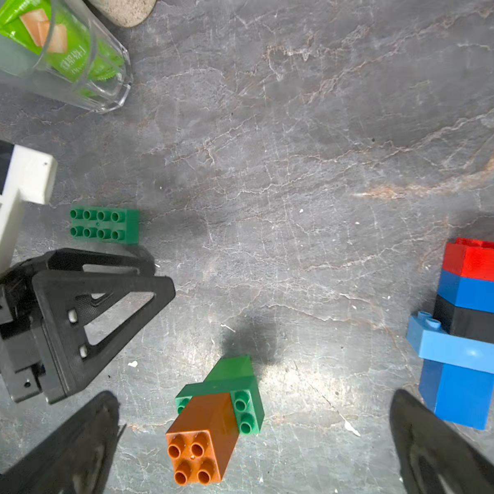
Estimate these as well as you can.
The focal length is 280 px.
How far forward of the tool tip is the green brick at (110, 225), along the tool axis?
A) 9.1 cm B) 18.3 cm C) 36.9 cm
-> B) 18.3 cm
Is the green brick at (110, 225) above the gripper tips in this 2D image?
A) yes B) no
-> A) yes
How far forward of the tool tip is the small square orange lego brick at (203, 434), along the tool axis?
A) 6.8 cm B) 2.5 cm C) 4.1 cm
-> C) 4.1 cm
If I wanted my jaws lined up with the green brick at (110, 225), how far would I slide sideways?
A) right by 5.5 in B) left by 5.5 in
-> B) left by 5.5 in
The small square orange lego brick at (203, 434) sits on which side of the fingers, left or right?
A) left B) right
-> A) left
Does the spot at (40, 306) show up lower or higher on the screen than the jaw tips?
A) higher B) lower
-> A) higher
